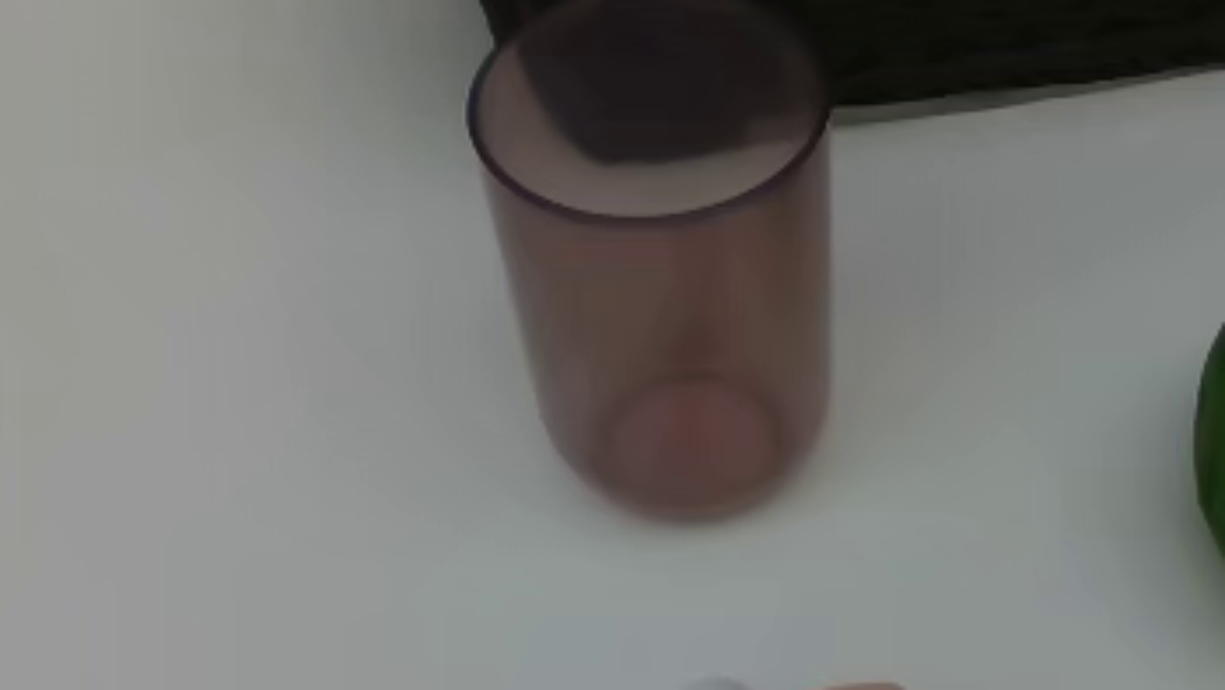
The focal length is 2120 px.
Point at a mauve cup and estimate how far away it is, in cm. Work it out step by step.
Pixel: (652, 120)
Edge pixels: (505, 252), (827, 252)
Span in the image = 827 - 505 = 322 px
True span ≈ 6.3 cm
Depth = focal length · true span / span in the image = 2120 · 6.3 / 322 = 41.5 cm
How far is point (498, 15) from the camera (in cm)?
50.2
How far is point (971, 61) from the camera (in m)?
0.53
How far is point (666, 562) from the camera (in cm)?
46.0
